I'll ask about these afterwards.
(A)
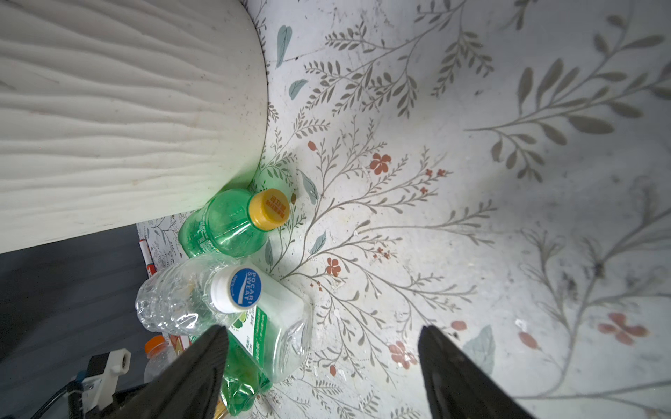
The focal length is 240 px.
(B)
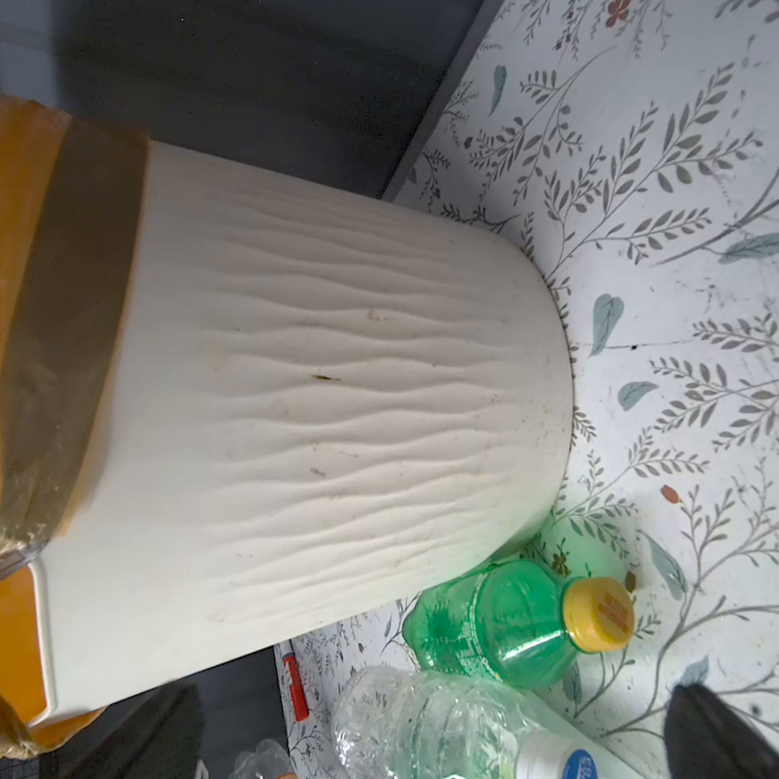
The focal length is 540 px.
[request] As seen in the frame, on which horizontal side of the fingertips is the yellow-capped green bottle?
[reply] Right
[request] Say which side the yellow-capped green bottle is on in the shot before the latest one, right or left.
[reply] Left
